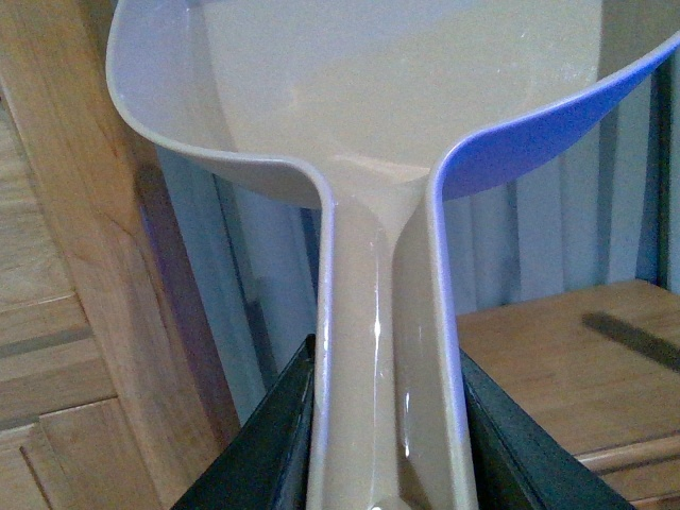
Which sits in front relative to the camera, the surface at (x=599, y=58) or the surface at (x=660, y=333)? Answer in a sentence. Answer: The surface at (x=599, y=58) sits closer.
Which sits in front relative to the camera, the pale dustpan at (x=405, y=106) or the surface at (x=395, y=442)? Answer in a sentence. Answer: The surface at (x=395, y=442) sits closer.
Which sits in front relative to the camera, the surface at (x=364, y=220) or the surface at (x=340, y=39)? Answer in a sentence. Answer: The surface at (x=364, y=220) sits closer.
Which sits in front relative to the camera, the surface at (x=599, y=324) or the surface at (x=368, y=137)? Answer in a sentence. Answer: The surface at (x=368, y=137) sits closer.
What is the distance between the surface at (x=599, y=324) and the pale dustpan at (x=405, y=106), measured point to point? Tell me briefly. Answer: Best guess: 27.4 in.
